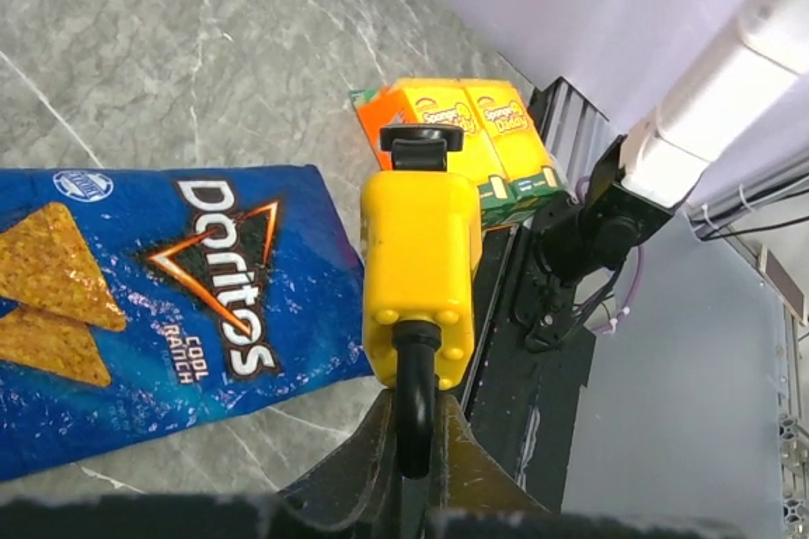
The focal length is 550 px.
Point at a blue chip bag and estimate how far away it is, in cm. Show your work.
Location: (229, 267)
Endpoints: (181, 170), (185, 427)
Size in pixels = √((185 − 181)² + (427 − 170)²) = 257 px
Physical size ≈ 16.4 cm
Distance from the camera = focal length × physical size ÷ size in pixels = 550 × 16.4 ÷ 257 = 35.1 cm
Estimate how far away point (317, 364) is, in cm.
36.5
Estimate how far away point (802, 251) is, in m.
0.945
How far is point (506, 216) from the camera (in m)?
0.524
